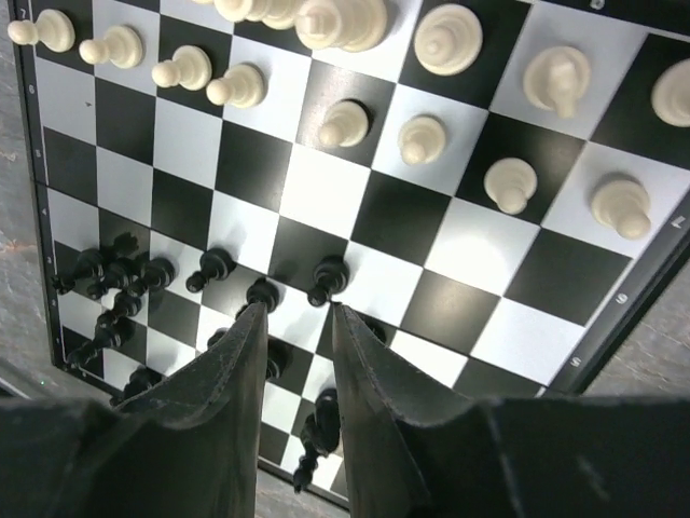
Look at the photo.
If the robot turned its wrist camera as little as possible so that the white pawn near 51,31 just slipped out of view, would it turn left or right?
Right

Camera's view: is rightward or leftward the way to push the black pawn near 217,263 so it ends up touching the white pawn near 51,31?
Leftward

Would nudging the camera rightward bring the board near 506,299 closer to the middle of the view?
Yes

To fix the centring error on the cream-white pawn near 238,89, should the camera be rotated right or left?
Left

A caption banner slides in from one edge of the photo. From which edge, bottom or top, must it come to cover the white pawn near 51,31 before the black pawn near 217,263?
Top

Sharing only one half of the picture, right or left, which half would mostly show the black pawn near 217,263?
Left

